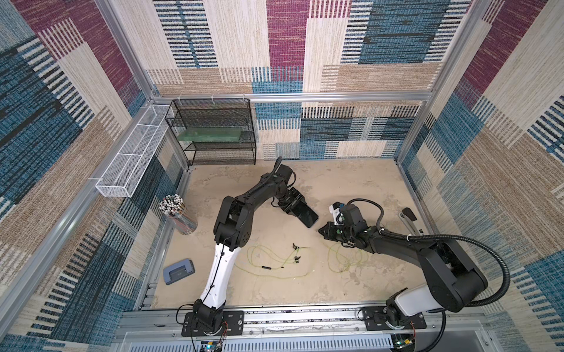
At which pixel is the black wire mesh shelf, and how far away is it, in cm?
(206, 129), 108.5 cm
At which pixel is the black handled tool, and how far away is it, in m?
(406, 214), 0.961 m
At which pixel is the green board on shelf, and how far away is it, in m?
(194, 134), 0.996 m
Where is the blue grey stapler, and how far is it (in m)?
(183, 268), 0.848 m
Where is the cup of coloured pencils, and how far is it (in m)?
(184, 222), 0.912 m
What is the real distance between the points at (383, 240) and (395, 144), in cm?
77.3
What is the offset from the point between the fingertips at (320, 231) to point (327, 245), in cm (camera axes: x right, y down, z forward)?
3.1, 6.0, 1.0
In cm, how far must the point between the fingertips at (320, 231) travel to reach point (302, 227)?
9.9
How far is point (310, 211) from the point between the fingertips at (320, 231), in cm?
10.0
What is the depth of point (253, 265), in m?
0.877
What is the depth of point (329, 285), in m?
0.825
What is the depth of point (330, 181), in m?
1.154
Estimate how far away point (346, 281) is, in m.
0.839
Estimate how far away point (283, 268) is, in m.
0.868
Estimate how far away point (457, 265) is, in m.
0.493
